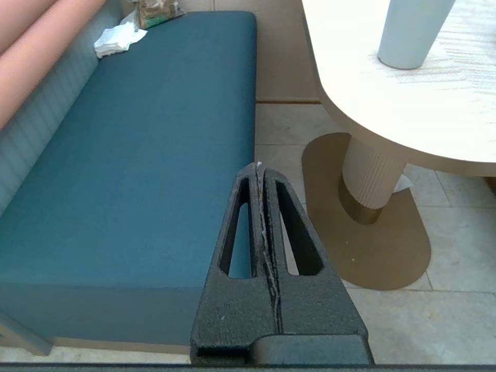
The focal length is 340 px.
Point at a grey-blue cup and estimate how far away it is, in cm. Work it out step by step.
Pixel: (415, 16)
Edge pixels: (385, 24), (436, 36)
Apparent size = √((436 − 385)² + (36 − 24)²) = 52 px
True size ≈ 6.3 cm
Distance = focal length × true size ÷ apparent size = 340 × 6.3 ÷ 52 = 41.2 cm
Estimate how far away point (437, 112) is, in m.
0.372
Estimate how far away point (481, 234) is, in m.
1.089
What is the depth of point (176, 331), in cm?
69.3
